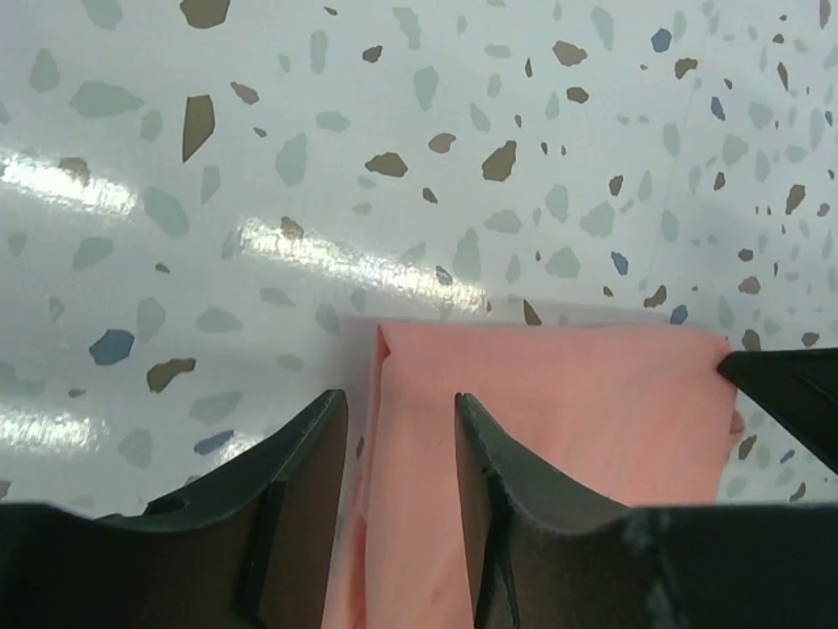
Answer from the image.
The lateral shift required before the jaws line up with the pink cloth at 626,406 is 10.5 cm right.
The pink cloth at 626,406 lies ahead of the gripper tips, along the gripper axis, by 5.2 cm.
